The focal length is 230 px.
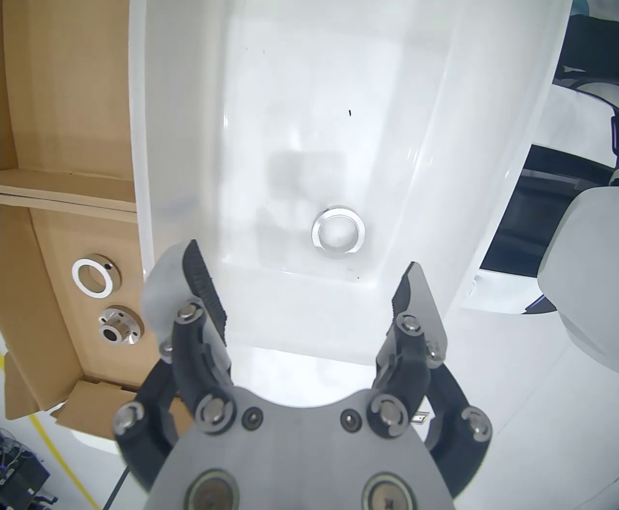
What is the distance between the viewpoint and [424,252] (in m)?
0.231

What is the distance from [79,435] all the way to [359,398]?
0.668 meters

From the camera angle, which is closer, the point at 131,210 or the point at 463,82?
the point at 131,210

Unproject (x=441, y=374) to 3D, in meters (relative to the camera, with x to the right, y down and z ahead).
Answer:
(0.045, 0.041, 0.078)

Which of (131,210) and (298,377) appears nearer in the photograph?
(131,210)

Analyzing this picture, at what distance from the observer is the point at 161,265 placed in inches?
3.88

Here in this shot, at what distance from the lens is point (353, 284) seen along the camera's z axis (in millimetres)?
250

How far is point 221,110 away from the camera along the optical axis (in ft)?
0.624

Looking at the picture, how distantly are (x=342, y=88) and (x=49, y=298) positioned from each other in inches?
16.30

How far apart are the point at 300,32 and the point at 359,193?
0.439 ft

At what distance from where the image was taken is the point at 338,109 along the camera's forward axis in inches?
7.50

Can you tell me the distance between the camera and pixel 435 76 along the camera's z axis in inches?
7.13

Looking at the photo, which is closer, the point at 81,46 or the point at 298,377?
the point at 81,46

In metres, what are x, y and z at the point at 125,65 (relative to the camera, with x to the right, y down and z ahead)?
(-0.155, -0.160, 0.176)

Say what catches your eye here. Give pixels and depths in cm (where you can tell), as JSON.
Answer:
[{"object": "flanged hub", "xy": [117, 327], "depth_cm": 25.9}, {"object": "silver ring", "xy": [338, 235]}, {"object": "white-faced ring", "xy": [92, 276]}]

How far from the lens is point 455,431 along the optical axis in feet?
0.206

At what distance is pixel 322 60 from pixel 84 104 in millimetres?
215

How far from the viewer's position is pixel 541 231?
0.562 m
